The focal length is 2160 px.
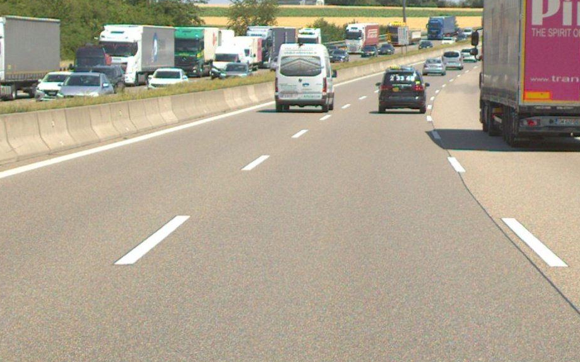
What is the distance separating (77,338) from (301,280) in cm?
395

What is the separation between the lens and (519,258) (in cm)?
1865

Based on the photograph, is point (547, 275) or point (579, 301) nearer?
point (579, 301)

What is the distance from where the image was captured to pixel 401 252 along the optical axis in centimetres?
1890

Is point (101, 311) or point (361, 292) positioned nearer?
point (101, 311)

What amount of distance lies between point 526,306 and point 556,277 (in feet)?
7.64

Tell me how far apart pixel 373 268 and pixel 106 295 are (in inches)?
116

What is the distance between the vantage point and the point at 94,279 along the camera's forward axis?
1634 cm

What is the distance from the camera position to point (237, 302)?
1480cm

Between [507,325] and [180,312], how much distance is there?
85.0 inches

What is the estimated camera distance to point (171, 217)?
23.2m

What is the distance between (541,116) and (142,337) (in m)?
32.1

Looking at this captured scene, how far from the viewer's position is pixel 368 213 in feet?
80.4

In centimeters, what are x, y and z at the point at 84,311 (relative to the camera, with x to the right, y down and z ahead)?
(-133, 85, 1415)

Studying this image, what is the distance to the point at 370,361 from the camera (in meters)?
11.8

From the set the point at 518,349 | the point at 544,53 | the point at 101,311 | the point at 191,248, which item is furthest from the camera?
the point at 544,53

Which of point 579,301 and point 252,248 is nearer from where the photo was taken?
point 579,301

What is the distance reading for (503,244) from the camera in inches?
783

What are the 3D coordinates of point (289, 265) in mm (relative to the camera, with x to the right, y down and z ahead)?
(-5, 684, 17734)

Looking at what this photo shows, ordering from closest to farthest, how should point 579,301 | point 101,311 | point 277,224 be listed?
point 101,311 < point 579,301 < point 277,224

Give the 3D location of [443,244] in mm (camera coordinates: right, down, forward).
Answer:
(1412, 579, 19880)

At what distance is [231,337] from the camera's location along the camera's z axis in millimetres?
12829

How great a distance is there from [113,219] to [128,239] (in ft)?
9.96
